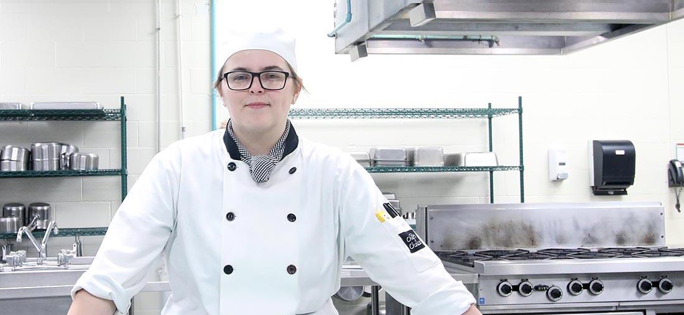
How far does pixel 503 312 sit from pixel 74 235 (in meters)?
2.71

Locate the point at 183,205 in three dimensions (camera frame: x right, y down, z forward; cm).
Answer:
(-37, 11, 166)

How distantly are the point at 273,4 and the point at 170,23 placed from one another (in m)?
0.72

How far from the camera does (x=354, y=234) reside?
1.72 meters

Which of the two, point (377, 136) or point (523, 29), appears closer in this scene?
point (523, 29)

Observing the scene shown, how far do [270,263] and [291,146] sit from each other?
0.28m

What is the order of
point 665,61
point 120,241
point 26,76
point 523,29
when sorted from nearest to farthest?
point 120,241 → point 523,29 → point 26,76 → point 665,61

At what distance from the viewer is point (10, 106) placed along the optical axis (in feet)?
13.8

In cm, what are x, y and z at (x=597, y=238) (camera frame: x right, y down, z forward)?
(141, 45, 429)

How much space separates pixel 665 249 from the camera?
4000 mm

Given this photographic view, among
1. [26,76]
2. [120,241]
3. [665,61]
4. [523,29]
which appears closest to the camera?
[120,241]

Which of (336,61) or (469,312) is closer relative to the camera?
(469,312)

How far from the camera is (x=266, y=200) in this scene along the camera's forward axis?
5.51 feet

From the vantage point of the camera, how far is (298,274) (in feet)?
5.38

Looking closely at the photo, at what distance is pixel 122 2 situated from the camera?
4816mm

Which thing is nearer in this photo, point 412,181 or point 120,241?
point 120,241

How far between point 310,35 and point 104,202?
181cm

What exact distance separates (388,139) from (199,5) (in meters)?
1.59

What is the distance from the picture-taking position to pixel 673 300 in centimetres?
357

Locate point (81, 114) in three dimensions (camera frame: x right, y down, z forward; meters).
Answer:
(-1.65, -0.27, 4.46)

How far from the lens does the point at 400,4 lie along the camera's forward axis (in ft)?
5.76

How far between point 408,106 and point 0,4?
2846 millimetres

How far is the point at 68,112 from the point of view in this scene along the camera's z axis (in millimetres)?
4340
